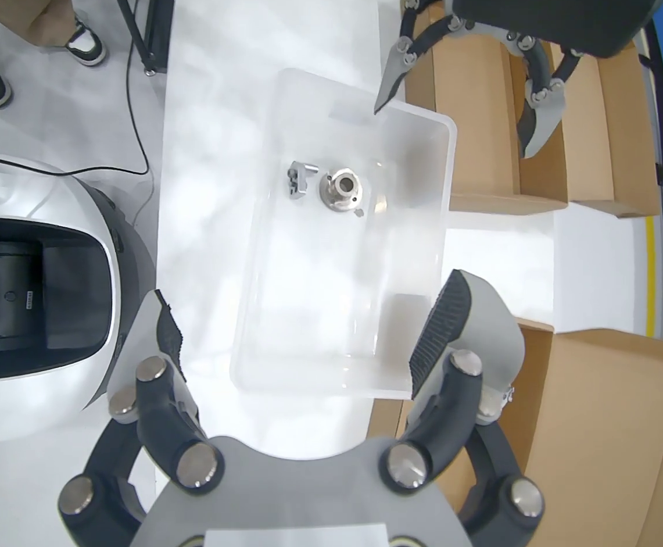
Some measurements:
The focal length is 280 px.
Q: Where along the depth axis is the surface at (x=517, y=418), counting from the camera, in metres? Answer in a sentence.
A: The surface at (x=517, y=418) sits 0.400 metres from the camera.
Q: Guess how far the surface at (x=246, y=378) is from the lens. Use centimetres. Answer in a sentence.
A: From where the picture was taken, the surface at (x=246, y=378) is about 26.2 centimetres away.
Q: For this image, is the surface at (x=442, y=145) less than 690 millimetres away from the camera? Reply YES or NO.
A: YES
